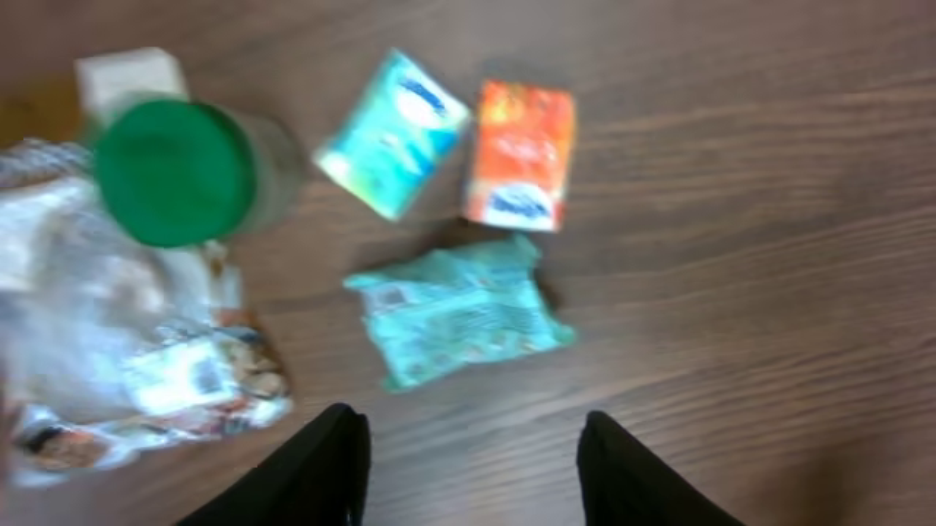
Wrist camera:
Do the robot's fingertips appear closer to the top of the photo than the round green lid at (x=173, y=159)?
No.
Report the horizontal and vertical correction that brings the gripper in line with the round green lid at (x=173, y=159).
124 mm left; 24 mm up.
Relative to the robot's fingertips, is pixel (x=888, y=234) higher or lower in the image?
Higher.
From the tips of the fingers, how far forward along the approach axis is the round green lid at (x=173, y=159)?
126 mm.
